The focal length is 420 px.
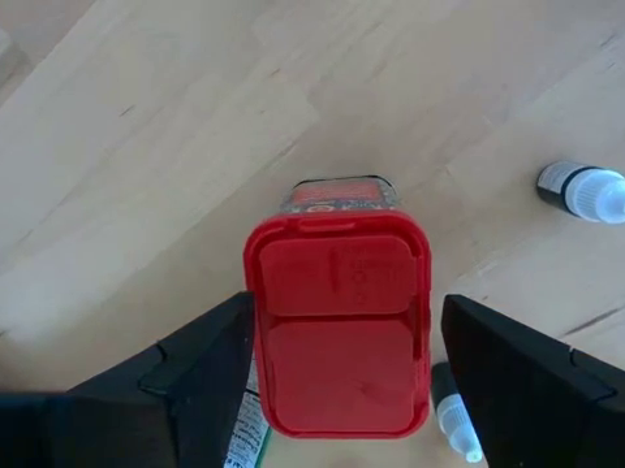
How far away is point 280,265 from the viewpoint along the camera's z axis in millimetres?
107

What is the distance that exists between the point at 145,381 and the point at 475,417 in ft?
0.223

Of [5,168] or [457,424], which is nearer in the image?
[457,424]

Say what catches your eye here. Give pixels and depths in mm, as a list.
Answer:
- red-capped spice jar (337,325): 110 mm

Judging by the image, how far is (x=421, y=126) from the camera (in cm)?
17.4

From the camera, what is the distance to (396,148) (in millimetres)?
177

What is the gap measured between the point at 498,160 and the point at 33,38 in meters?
0.202

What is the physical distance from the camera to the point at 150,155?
7.29 inches

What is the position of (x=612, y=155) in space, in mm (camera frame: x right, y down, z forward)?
(122, -32, 171)

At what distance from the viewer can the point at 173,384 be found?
0.199 ft

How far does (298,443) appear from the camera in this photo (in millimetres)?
219

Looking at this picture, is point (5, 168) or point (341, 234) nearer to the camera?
point (341, 234)

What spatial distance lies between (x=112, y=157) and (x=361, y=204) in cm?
12.6

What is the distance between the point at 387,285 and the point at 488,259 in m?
0.100

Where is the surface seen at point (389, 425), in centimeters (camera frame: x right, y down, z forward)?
(2.2, 5.3, 11.7)

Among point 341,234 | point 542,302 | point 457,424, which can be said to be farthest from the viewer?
point 542,302

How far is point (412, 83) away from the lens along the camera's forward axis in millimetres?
170

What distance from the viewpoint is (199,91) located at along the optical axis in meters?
0.177
